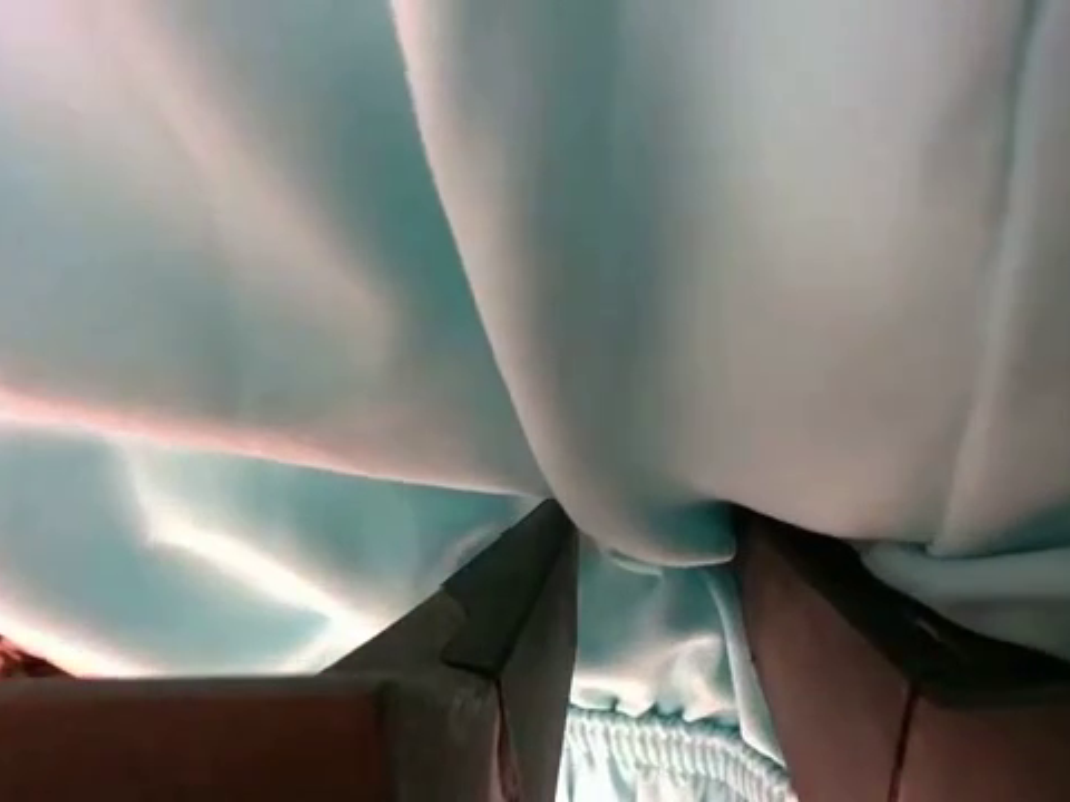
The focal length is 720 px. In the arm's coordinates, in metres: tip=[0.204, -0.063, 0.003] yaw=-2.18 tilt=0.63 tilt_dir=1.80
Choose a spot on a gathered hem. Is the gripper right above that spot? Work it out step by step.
Gathered hem: pixel (649, 754)
Where the gripper would land: (654, 534)
Error right in the picture: about 0.009 m
Error up in the picture: about -0.028 m
Picture right, in the arm's axes = (cos(yaw), sin(yaw)) = (cos(-2.18), sin(-2.18)) = (-0.572, -0.820)
Picture up, in the arm's axes = (-sin(yaw), cos(yaw)) = (0.820, -0.572)
Move = error right * picture right + error up * picture up = 0.009 * (-0.572, -0.820) + (-0.028) * (0.820, -0.572) = (-0.028, 0.009) m
Goal = tip + move = (0.204, -0.063) + (-0.028, 0.009) = (0.176, -0.054) m
Distance to move = sqrt((-0.028)^2 + 0.009^2) = 0.029 m
Lined up (within 0.02 m)? 0.029 >= 0.02, so no
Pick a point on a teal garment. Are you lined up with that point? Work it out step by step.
Teal garment: pixel (649, 535)
Where the gripper would land: (654, 534)
Error right in the picture: about 0.001 m
Error up in the picture: about 0.008 m
Picture right, in the arm's axes = (cos(yaw), sin(yaw)) = (cos(-2.18), sin(-2.18)) = (-0.572, -0.820)
Picture up, in the arm's axes = (-sin(yaw), cos(yaw)) = (0.820, -0.572)
Move = error right * picture right + error up * picture up = 0.001 * (-0.572, -0.820) + 0.008 * (0.820, -0.572) = (0.006, -0.005) m
Goal = tip + move = (0.204, -0.063) + (0.006, -0.005) = (0.210, -0.068) m
Distance to move = sqrt(0.006^2 + (-0.005)^2) = 0.008 m
Lined up (within 0.02 m)? 0.008 < 0.02, so yes
